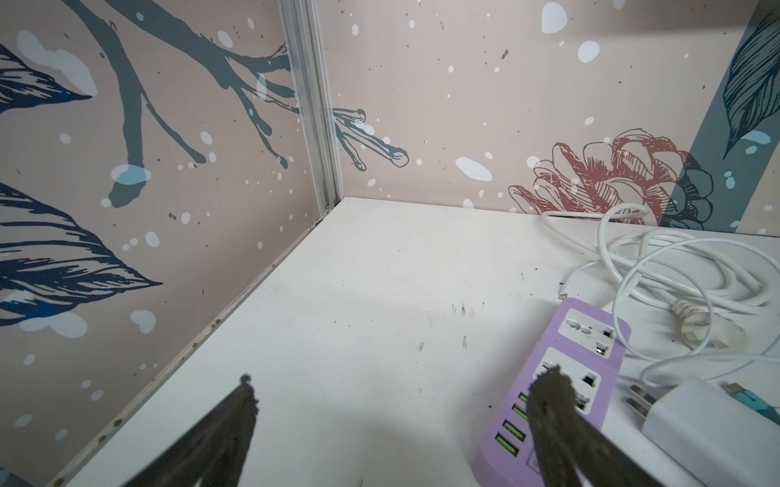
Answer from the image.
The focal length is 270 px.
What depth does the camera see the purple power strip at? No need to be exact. 0.22 m
